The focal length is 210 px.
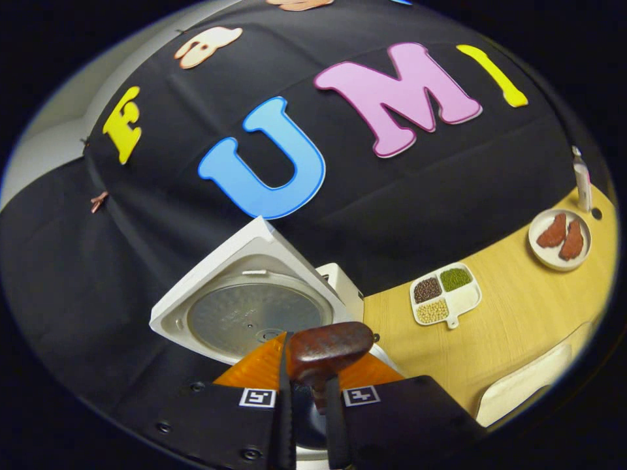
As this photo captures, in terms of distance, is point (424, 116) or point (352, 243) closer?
point (424, 116)

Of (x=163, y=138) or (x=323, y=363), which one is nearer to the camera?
(x=323, y=363)

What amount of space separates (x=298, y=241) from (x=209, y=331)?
395 mm

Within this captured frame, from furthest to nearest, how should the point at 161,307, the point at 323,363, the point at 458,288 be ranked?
the point at 458,288
the point at 161,307
the point at 323,363

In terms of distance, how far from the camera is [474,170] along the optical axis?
404 millimetres

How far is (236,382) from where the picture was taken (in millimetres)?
69

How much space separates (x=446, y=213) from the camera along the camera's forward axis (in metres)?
0.480

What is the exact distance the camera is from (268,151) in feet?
1.539

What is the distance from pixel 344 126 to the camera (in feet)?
1.395

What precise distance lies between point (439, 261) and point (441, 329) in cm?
28.1

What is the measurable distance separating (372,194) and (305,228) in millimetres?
204

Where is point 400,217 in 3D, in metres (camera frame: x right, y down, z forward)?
(0.226, -0.053, 0.510)

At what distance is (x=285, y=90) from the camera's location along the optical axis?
38.7cm

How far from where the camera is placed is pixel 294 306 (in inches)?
8.60

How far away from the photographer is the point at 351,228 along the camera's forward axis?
55.0cm

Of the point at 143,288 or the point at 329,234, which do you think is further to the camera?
the point at 143,288

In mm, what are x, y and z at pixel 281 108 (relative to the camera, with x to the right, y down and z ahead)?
(-74, -345, 412)

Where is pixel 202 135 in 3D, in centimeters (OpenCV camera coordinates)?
(-28.9, -30.0, 43.7)

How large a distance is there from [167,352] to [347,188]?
3.598 ft

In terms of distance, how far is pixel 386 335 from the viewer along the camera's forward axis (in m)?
0.406

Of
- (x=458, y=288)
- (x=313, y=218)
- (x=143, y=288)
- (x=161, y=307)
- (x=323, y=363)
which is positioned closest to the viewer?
(x=323, y=363)

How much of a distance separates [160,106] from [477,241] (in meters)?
1.029

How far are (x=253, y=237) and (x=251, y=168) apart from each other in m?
0.400
